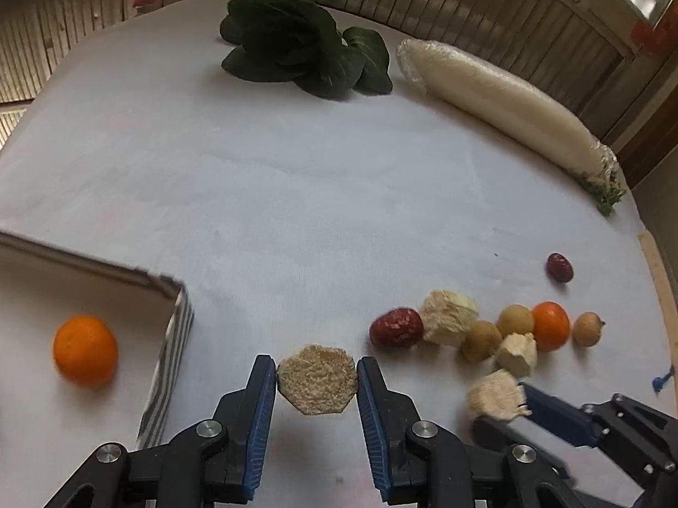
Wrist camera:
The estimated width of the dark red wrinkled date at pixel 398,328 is 2 cm.
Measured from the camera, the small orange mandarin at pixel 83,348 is 11 cm away.
